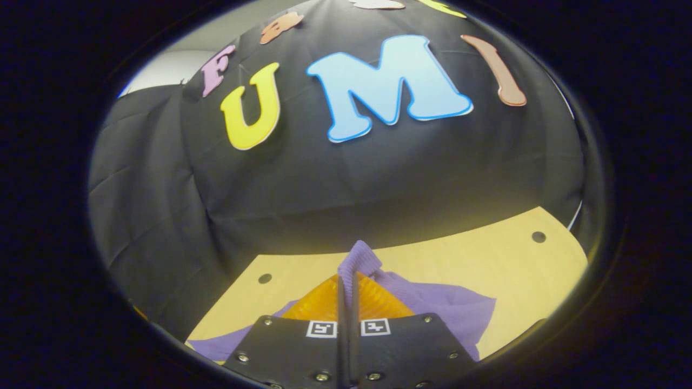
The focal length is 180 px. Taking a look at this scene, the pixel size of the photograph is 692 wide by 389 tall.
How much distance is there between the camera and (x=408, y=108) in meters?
0.319

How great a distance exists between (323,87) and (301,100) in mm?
73

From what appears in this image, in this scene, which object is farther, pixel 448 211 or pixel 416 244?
pixel 416 244

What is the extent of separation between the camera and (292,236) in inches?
22.22

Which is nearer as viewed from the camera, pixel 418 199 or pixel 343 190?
pixel 418 199

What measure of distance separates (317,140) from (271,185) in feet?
0.712

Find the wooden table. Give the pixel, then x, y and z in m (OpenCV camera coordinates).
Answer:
[487,259], at (0.333, 0.162, 0.287)

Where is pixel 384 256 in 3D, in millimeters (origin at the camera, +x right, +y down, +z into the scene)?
(103, 181, 452)

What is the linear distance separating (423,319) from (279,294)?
0.462m

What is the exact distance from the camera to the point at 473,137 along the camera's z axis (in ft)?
0.998

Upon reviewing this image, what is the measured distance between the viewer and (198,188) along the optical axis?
63.3 centimetres

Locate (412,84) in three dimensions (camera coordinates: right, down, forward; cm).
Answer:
(14.7, -29.2, 28.7)

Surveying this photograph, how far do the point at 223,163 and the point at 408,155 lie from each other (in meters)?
0.646

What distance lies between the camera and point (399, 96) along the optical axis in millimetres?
313

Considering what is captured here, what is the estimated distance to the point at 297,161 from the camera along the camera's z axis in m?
0.460

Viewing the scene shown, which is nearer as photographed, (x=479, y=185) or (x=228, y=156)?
(x=479, y=185)

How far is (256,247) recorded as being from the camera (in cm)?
64.5

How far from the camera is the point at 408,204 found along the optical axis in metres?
0.425
